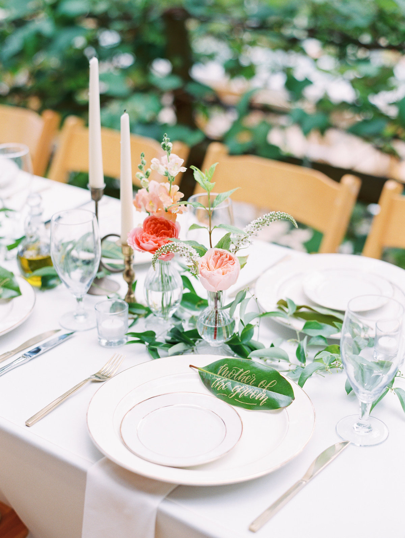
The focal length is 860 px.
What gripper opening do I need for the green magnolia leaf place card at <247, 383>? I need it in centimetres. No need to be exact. approx. 6 cm
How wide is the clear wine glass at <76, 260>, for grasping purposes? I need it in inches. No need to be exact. approx. 3 in
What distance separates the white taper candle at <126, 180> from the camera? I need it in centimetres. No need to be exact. approx. 130 cm
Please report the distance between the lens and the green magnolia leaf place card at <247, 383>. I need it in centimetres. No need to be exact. approx. 117 cm
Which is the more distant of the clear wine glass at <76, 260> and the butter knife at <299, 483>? the clear wine glass
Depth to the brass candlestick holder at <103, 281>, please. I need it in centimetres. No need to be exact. approx. 148 cm
